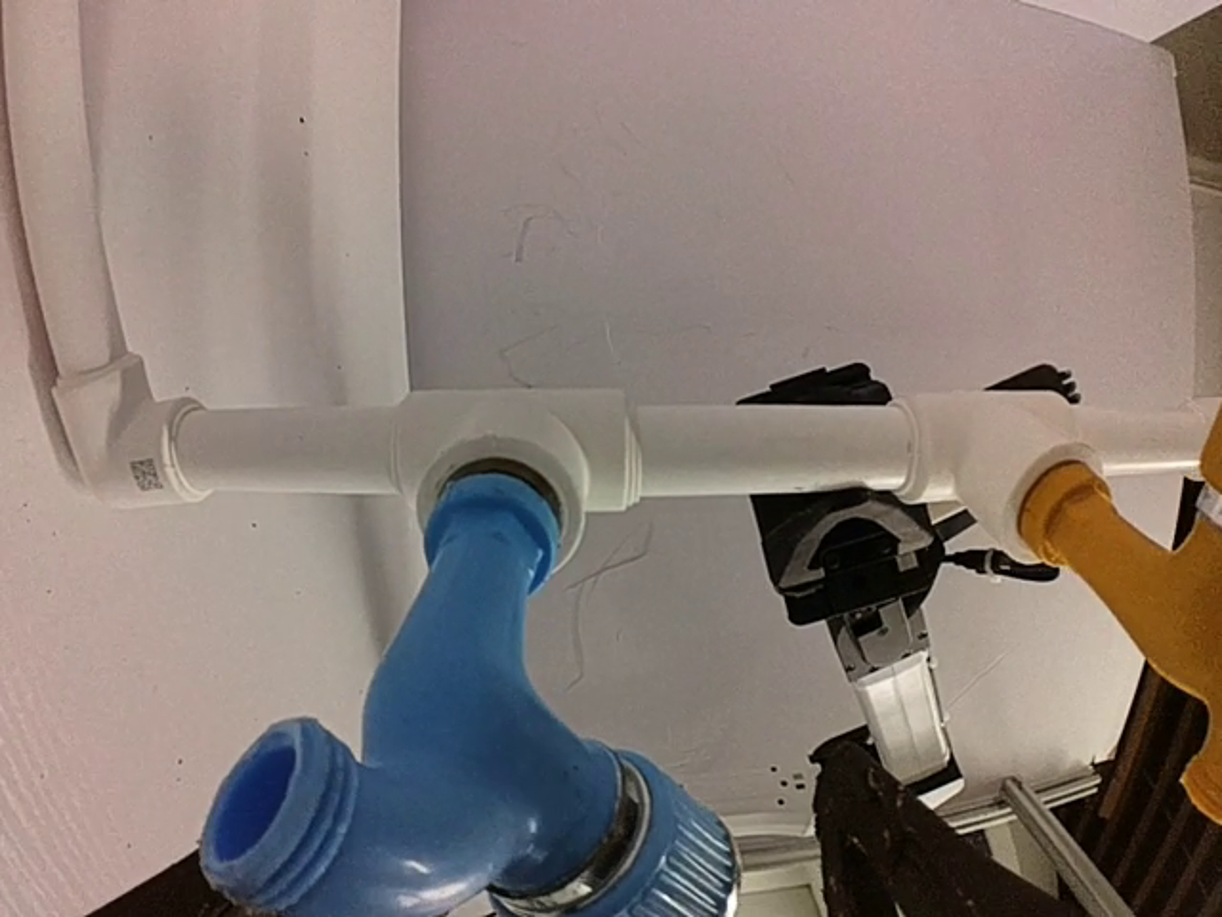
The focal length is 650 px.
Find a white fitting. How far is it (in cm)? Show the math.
Location: (701, 449)
Opposite edges: (773, 405), (773, 491)
Apparent size = 491 - 405 = 86 px
Physical size ≈ 2.4 cm
Depth = focal length * physical size / apparent size = 650 * 2.4 / 86 = 18.1 cm
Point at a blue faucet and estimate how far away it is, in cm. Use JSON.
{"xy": [472, 797], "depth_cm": 6.5}
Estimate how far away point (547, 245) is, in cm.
58.3
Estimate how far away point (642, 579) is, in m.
0.65
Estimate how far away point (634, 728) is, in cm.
69.3
